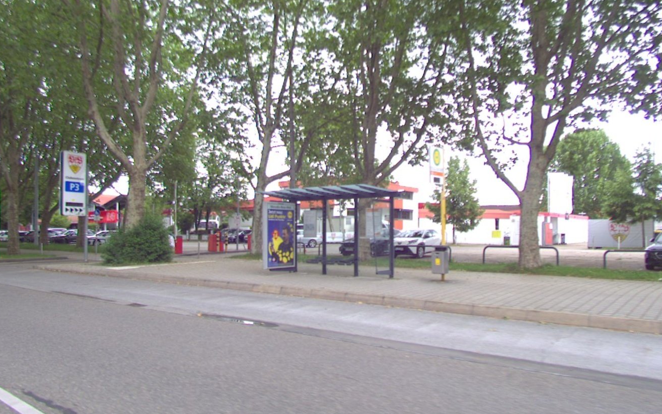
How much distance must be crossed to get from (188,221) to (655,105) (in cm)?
6167

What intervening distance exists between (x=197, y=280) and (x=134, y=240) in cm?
722

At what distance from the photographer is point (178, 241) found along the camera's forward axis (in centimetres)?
3089

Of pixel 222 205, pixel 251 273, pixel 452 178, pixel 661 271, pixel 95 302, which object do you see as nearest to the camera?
pixel 95 302

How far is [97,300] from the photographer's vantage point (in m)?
11.8

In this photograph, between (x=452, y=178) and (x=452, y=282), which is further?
(x=452, y=178)

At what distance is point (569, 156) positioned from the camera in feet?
56.7

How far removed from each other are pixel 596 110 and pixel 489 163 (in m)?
8.60

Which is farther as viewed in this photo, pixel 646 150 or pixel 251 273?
pixel 646 150

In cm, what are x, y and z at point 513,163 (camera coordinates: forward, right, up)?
(2044, 736, 171)

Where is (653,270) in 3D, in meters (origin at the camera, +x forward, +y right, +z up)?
(18.21, 11.63, -2.24)

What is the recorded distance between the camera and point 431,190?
43.9 m

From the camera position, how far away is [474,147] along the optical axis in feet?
69.2

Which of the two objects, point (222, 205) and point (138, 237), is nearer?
point (138, 237)

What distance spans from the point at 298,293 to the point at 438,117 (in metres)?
11.7

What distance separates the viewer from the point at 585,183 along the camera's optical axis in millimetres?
73158

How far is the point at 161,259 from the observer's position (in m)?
21.2

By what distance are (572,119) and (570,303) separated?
15849 mm

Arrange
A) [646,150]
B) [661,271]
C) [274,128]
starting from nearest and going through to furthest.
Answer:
[661,271], [274,128], [646,150]

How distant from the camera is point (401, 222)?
6801cm

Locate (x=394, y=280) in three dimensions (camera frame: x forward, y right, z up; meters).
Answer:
(13.35, 1.69, -1.92)

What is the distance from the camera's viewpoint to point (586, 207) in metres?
74.0

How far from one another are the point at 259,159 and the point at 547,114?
14.9m
